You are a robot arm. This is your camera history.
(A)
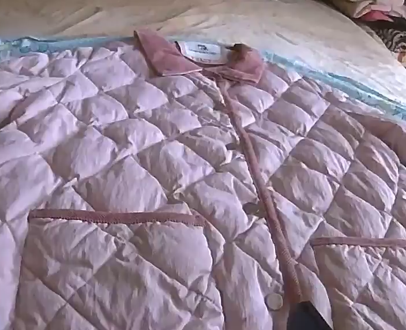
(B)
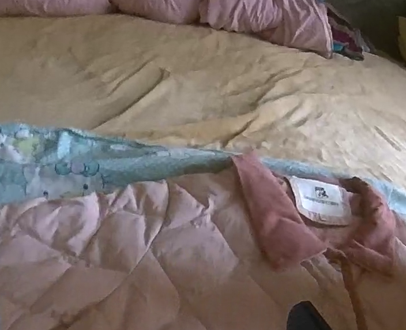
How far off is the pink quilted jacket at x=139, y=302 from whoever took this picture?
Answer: 10.6 inches
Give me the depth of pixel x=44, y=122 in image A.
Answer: 14.4 inches
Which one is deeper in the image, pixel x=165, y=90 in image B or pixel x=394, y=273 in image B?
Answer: pixel x=165, y=90 in image B
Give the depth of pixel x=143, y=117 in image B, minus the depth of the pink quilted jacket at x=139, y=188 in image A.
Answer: 10.8 inches
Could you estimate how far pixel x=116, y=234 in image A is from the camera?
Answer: 10.2 inches
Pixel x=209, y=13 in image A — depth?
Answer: 40.1 inches
